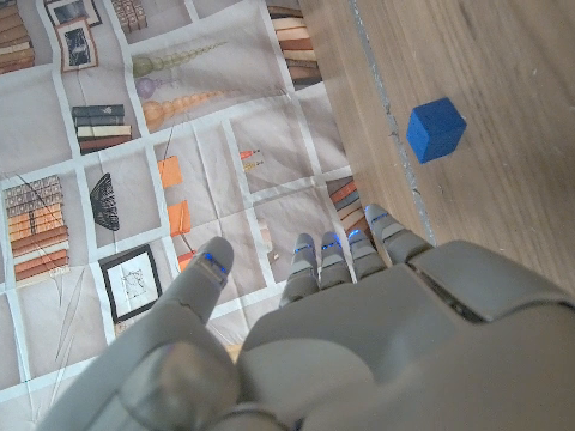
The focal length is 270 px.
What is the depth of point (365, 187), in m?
0.45
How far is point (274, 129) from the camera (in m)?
0.54
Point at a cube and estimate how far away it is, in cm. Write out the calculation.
Pixel: (436, 127)
Opposite edges: (426, 103), (445, 154)
Apparent span = √((445 - 426)² + (154 - 103)²) = 54 px
Physical span ≈ 3.4 cm
Distance from the camera = focal length · physical span / apparent span = 270 · 3.4 / 54 = 17.0 cm
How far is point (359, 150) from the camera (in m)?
0.42
